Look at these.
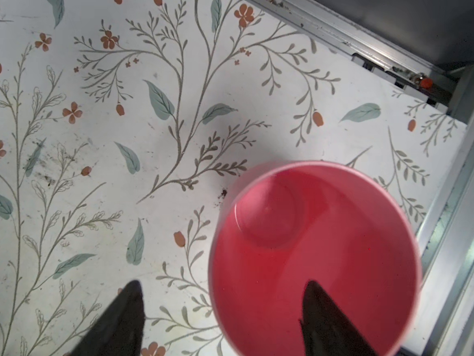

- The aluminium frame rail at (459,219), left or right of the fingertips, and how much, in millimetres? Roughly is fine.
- Right by 179 millimetres.
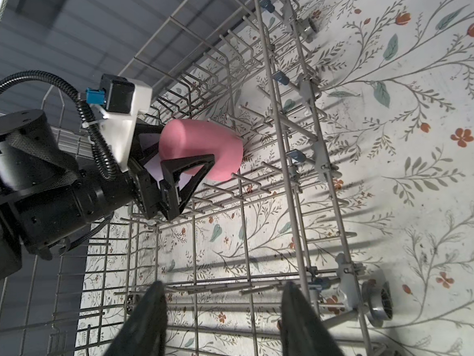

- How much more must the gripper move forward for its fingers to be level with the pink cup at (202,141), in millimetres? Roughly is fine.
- About 251 millimetres.
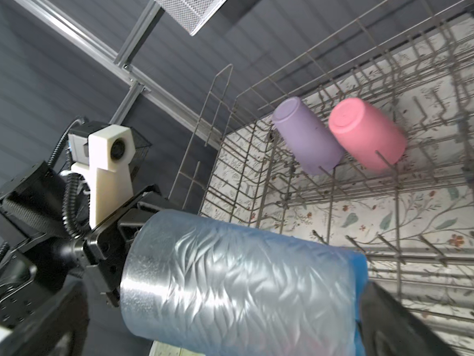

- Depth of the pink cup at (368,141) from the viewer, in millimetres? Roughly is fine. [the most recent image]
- About 393 millimetres.
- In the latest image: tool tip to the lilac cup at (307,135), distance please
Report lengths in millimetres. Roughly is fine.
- About 413 millimetres.
